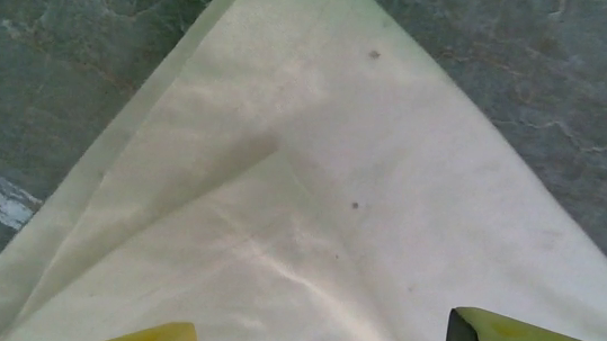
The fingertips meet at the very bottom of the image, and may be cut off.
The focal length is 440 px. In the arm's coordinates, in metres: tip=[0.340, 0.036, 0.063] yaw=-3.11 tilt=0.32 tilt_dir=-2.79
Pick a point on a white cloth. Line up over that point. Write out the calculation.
White cloth: at (300, 194)
Spot straight below the gripper: (274, 225)
Offset right in the image ≈ 0.008 m
Offset up in the image ≈ 0.010 m
Image right, in the arm's axes = (cos(yaw), sin(yaw)) = (cos(-3.11), sin(-3.11)) = (-1.000, -0.032)
Image up, in the arm's axes = (-sin(yaw), cos(yaw)) = (0.032, -1.000)
Move = offset right * image right + offset up * image up = 0.008 * (-1.000, -0.032) + 0.010 * (0.032, -1.000) = (-0.008, -0.010) m
Target = tip + move = (0.340, 0.036) + (-0.008, -0.010) = (0.332, 0.026) m
Distance to move = sqrt((-0.008)^2 + (-0.010)^2) = 0.013 m
Lined up before the move (within 0.02 m)? 0.013 < 0.02, so yes
